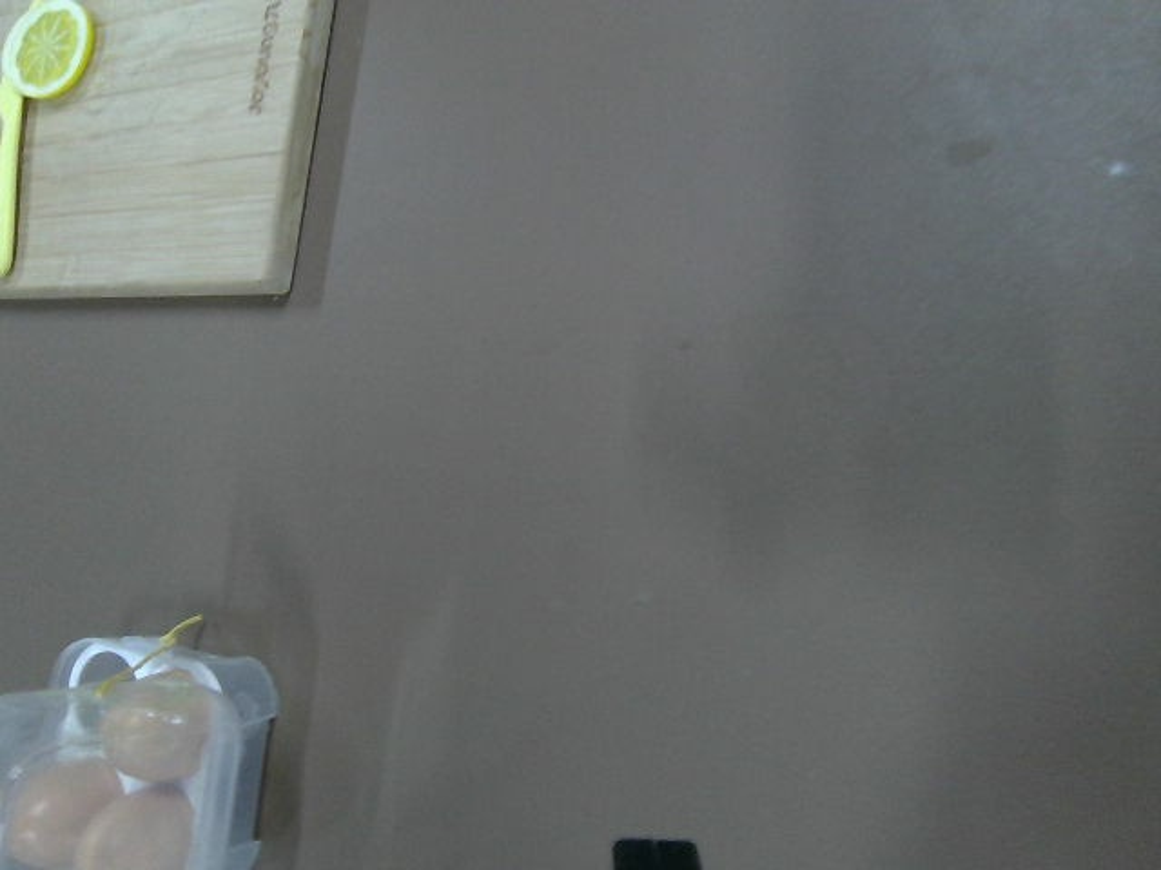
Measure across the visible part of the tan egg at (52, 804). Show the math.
Physical span ≈ 3.2 cm
Edge pixels: (21, 781), (83, 827)
Span in the image = √((83 - 21)² + (827 - 781)²) = 77 px
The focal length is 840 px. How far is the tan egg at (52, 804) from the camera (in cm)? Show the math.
Depth = focal length × physical span / span in the image = 840 × 3.2 / 77 = 34.9 cm
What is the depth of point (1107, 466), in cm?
25.1
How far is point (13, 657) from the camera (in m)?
0.453
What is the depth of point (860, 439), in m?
0.282
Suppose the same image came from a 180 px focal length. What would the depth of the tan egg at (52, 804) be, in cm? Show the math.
Depth = focal length × physical span / span in the image = 180 × 3.2 / 77 = 7.5 cm
